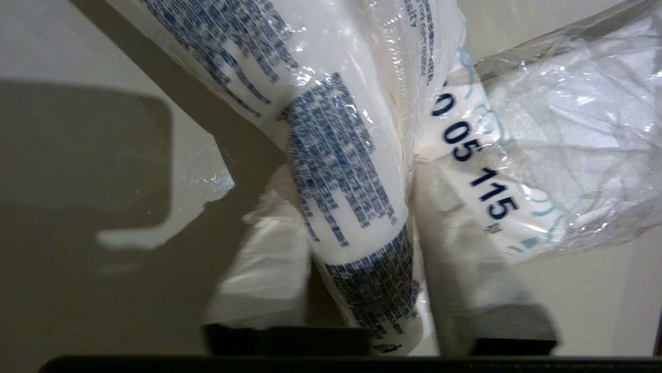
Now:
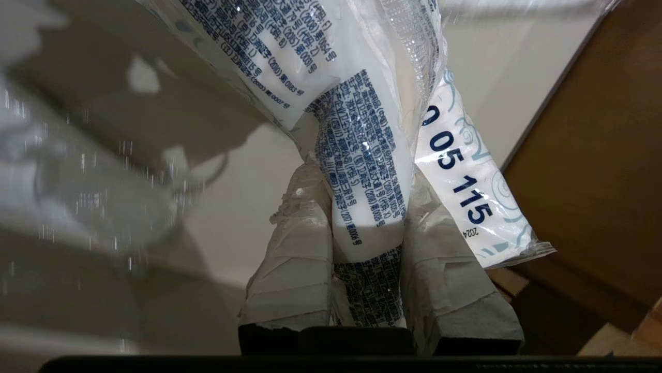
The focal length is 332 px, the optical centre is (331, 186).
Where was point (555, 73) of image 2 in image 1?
out of view
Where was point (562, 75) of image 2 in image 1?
out of view
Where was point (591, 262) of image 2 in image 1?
out of view
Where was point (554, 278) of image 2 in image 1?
out of view
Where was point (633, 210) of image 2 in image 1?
out of view
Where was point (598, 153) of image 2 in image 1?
out of view
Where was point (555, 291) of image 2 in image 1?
out of view
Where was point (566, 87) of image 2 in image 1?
out of view
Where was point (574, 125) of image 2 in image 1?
out of view
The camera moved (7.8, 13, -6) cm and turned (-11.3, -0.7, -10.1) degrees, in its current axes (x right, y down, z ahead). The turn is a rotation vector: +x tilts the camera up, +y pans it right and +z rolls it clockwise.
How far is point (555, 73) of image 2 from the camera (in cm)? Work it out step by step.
Same point in image 1: out of view, so can't triangulate
Depth by eye ≈ 31.5 cm
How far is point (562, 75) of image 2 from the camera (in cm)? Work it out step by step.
Same point in image 1: out of view, so can't triangulate
Depth by eye ≈ 32.0 cm
